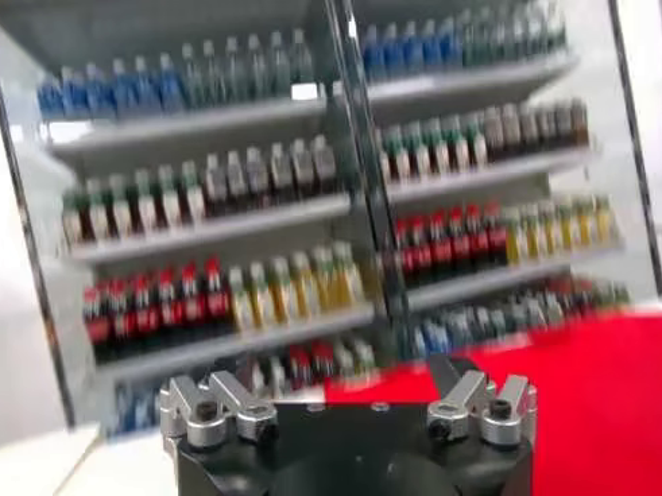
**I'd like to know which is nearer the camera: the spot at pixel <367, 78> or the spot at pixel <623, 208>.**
The spot at pixel <367, 78>, it seems.

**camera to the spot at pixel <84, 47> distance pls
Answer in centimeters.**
That's 129cm.

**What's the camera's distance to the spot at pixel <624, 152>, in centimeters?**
Around 207cm.

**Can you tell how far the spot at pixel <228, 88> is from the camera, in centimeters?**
Maybe 135cm.

